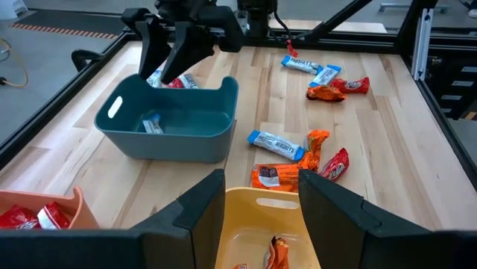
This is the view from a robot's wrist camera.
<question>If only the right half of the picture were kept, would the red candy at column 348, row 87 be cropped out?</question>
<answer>No.</answer>
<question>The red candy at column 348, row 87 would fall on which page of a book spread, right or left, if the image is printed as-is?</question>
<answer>Right.</answer>
